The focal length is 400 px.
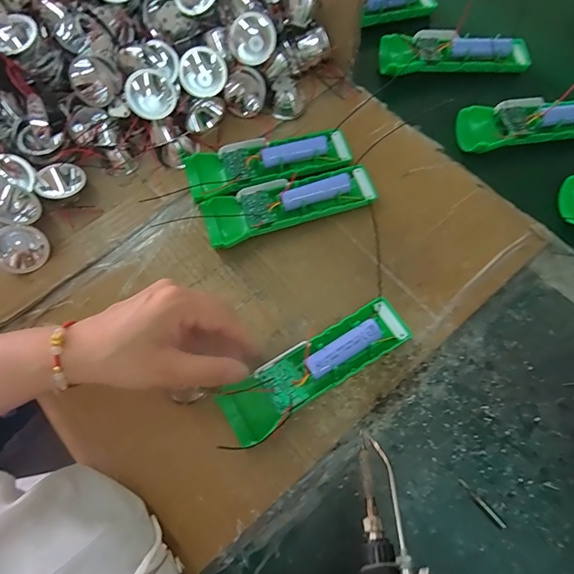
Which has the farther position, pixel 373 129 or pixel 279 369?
pixel 373 129

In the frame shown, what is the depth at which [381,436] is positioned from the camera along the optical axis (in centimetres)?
31.7

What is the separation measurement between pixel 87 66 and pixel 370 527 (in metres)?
0.443

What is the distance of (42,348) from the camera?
24.2 centimetres

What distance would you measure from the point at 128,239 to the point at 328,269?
0.193 metres

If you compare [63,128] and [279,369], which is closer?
[279,369]

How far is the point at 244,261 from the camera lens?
37.0 centimetres

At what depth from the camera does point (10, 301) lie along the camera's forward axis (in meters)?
0.348

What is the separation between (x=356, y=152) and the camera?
0.397 m

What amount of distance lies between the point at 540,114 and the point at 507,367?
0.790 feet

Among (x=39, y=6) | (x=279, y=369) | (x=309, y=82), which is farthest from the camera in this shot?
(x=309, y=82)

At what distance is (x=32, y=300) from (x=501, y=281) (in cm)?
41.1

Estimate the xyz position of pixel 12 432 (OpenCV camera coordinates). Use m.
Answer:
(-0.300, 0.158, 0.432)

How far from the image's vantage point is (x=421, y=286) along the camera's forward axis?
349 mm

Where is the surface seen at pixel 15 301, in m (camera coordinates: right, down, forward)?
(-0.239, 0.013, 0.348)

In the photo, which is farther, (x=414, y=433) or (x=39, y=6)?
(x=39, y=6)

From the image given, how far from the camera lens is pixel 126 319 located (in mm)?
254

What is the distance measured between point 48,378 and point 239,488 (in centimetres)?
16.2

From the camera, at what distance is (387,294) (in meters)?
0.351

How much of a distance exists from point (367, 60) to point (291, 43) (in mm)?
124

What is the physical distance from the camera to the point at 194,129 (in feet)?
1.306

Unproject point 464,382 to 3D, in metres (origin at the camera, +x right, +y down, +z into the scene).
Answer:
(0.146, 0.078, 0.325)

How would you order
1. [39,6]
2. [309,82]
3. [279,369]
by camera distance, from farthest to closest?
[309,82], [39,6], [279,369]
